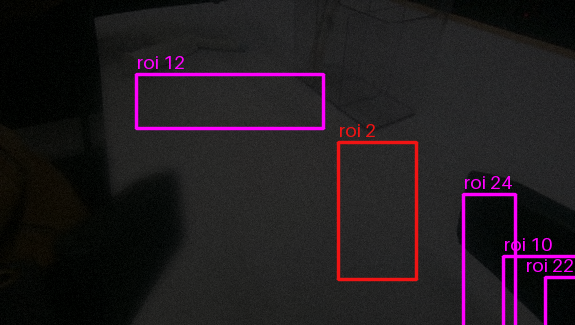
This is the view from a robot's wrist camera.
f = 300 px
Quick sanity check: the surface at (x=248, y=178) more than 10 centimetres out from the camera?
yes
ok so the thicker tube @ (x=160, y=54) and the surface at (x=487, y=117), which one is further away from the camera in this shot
thicker tube @ (x=160, y=54)
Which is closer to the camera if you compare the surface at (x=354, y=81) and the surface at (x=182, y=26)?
surface at (x=354, y=81)
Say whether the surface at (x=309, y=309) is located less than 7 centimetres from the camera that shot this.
no
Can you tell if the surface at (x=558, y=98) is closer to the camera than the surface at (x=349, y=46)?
no
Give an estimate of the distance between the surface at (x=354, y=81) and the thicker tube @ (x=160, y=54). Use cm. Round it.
23
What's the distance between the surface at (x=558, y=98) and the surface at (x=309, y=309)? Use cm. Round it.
32
